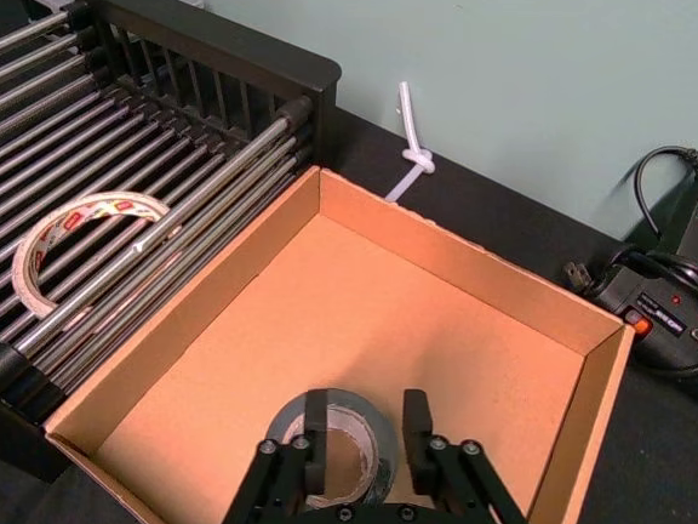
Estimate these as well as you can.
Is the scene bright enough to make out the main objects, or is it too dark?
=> Bright enough
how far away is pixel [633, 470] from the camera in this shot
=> 23.4cm.
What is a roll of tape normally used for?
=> It is used for sticking, sealing or fastening things together.
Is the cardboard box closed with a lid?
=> No, it's open
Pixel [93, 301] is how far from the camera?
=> 19.7cm.
